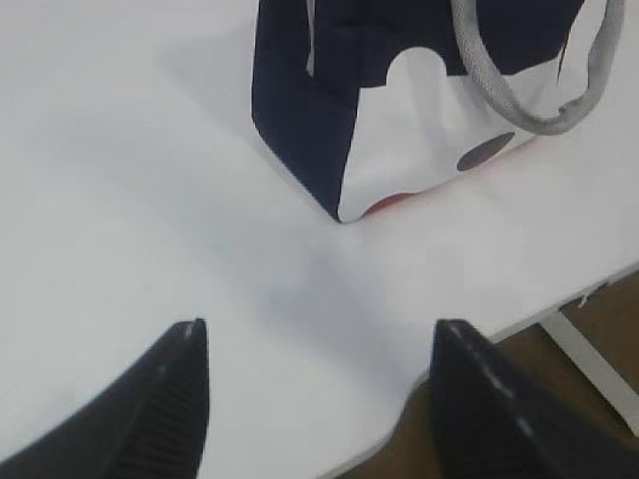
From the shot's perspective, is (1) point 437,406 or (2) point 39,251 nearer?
(1) point 437,406

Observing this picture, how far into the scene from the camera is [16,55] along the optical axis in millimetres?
589

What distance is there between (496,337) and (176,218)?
0.817 feet

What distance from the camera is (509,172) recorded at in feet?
1.677

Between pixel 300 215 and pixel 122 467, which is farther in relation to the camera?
pixel 300 215

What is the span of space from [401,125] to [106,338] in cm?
24.1

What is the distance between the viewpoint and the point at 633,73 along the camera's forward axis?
61.4cm

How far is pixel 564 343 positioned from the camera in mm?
1250

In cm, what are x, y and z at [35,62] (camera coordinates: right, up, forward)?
(-28.1, 17.5, 58.3)

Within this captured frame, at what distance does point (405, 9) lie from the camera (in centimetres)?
35.3

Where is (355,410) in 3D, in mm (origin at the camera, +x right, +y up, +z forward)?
(22, -103, 371)

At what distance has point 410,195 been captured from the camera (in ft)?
1.538

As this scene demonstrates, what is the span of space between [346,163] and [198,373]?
0.326 meters

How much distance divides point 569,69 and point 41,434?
1.606 ft

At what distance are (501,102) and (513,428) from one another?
304mm

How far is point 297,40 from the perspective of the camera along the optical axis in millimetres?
422

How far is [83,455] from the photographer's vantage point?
0.074 m

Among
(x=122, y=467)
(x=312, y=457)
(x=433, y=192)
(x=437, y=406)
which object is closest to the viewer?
(x=122, y=467)

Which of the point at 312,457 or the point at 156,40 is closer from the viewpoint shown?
the point at 312,457

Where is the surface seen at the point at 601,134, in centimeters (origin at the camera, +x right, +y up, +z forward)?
(25.7, 9.6, 54.9)

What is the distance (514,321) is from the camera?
1.368 feet

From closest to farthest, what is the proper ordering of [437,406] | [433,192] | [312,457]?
[437,406]
[312,457]
[433,192]

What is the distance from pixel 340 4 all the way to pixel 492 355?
0.307 metres
